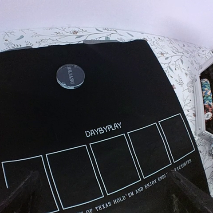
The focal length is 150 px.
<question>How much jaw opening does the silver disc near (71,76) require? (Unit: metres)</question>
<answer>0.06 metres.</answer>
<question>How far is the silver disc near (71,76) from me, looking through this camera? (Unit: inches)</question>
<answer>12 inches.</answer>
